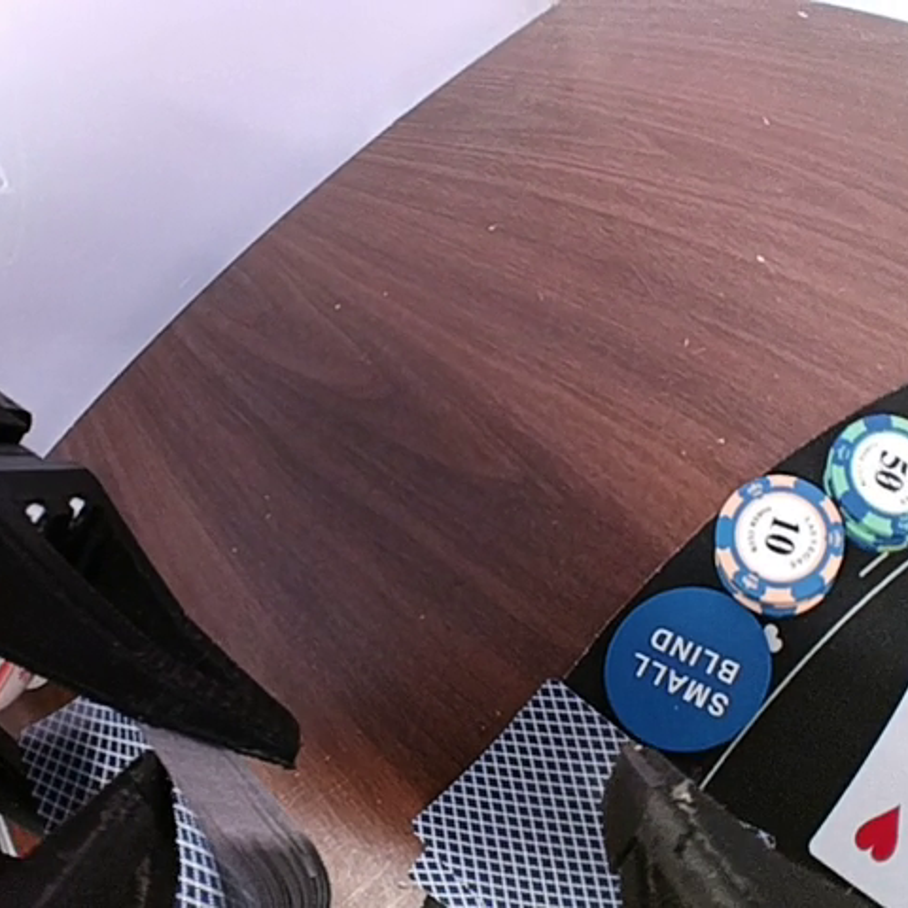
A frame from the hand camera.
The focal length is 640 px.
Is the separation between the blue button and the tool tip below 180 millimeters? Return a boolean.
true
